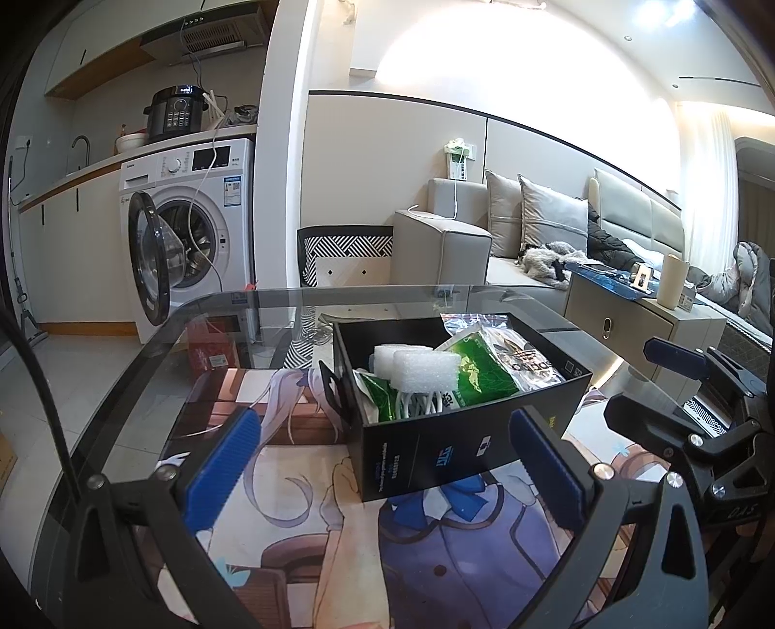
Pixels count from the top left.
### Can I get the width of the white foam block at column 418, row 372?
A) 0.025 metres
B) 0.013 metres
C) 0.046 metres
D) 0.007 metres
A)

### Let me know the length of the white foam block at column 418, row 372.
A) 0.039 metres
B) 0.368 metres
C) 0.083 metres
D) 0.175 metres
A)

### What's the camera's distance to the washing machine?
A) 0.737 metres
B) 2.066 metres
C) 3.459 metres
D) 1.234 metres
A)

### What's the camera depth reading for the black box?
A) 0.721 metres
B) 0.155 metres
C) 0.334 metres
B)

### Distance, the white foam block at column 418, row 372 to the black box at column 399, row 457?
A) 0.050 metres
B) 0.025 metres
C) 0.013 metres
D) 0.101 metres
A)

